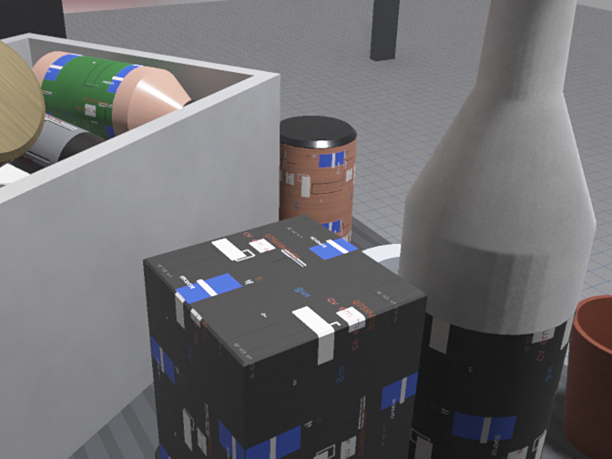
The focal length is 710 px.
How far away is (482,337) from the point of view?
282 millimetres

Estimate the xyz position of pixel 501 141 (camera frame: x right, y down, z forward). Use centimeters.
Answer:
(7.1, -3.2, 26.2)

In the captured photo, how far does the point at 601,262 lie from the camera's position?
193.8 centimetres

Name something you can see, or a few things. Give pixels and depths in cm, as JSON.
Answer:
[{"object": "can", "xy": [318, 171], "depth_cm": 58.8}]

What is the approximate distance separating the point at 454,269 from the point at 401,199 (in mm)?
2004

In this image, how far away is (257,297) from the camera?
22.6 cm

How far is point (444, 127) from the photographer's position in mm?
2883

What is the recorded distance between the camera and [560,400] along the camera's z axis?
474 millimetres

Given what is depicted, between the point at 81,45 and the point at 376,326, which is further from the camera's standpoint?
the point at 81,45

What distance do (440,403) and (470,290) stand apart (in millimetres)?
58

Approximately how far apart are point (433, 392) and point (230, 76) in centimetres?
31.9

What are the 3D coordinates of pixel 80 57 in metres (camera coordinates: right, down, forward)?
(-0.171, -0.130, 0.537)

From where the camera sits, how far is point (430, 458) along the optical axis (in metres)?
0.318

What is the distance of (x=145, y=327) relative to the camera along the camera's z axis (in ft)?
1.489

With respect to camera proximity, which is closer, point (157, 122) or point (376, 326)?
point (376, 326)

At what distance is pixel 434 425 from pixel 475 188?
10.9 centimetres

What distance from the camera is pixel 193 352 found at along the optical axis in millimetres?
227

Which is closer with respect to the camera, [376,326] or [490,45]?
[376,326]
